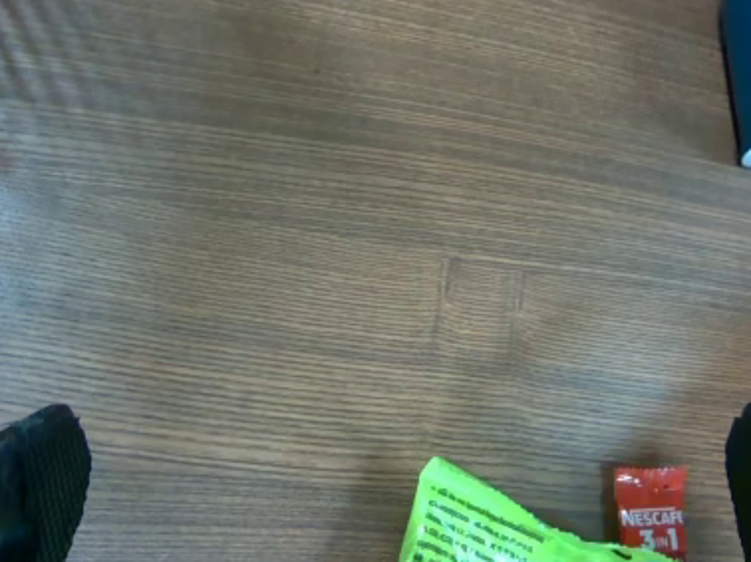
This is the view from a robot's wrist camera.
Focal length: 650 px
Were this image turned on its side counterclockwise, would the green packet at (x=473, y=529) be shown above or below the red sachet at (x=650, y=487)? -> Below.
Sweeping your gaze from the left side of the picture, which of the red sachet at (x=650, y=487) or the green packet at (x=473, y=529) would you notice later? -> The red sachet.
